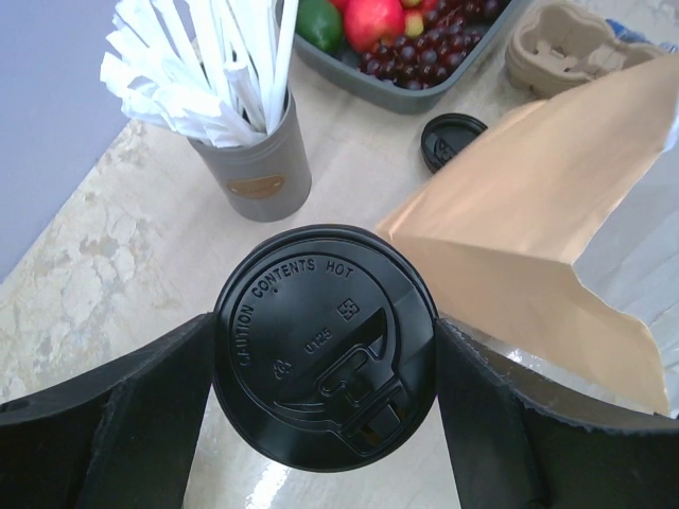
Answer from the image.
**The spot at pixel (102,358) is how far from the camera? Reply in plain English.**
Somewhere near 44.9 cm.

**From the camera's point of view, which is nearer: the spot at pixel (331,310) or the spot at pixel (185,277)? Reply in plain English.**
That would be the spot at pixel (331,310).

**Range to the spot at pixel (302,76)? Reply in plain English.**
It's 55.7 cm away.

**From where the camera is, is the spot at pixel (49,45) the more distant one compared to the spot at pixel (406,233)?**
Yes.

